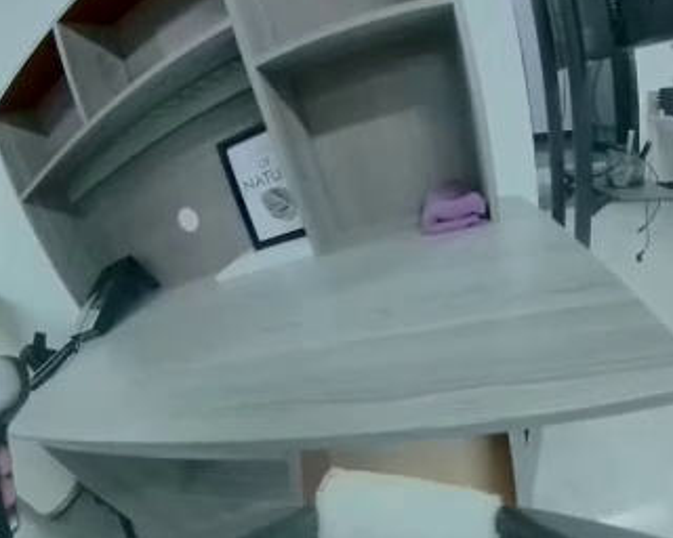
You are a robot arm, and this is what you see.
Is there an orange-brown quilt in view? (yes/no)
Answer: No
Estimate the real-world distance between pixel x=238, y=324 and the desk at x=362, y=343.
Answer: 7.0 in
